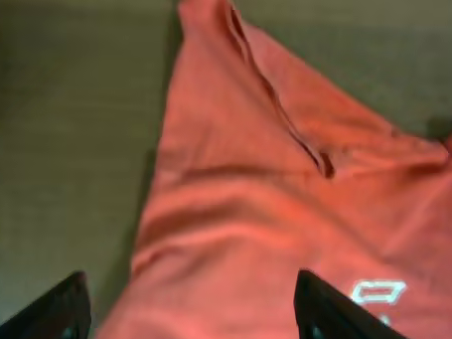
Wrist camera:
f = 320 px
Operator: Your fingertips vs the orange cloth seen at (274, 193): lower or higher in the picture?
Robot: Lower.
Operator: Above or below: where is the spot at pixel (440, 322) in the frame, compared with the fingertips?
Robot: Below.
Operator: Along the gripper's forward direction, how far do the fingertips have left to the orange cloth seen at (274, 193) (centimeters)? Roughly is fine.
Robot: 15 cm.
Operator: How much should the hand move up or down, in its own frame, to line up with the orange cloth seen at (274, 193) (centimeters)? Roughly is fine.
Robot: Down 5 cm.
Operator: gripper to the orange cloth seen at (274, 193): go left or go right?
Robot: Right.
